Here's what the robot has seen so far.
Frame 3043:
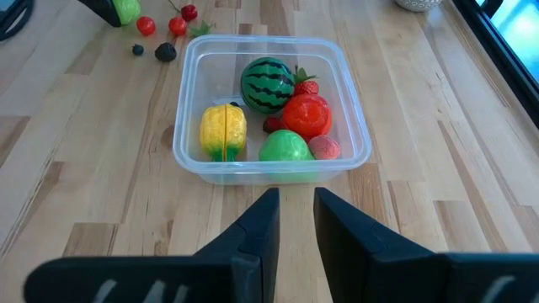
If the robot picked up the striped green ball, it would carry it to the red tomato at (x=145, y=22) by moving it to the left in the frame.
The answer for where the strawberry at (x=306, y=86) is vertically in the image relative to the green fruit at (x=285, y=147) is up.
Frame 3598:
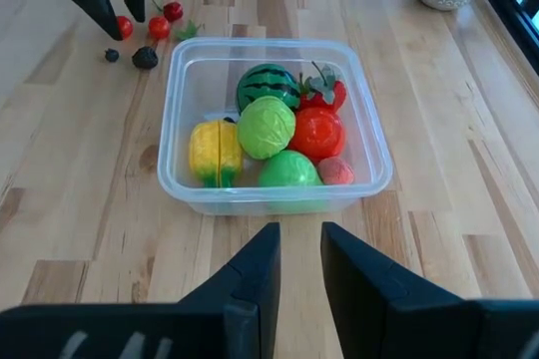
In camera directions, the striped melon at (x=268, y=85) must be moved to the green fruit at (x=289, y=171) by 0.7 inches right, 3.1 inches down and 1.6 inches back.
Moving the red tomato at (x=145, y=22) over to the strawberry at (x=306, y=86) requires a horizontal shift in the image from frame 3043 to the right.
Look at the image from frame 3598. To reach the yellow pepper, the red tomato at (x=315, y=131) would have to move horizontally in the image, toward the left.
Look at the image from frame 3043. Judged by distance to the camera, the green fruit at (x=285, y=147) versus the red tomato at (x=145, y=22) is closer.
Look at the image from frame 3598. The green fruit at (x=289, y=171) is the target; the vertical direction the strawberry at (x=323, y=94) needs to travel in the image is down.
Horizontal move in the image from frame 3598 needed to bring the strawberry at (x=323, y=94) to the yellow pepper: left.
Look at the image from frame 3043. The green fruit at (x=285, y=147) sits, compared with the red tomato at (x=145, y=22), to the right in the photo.
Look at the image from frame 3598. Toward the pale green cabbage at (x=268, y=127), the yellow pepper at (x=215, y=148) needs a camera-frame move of 1.7 inches right, 0.6 inches up and 0.5 inches back.
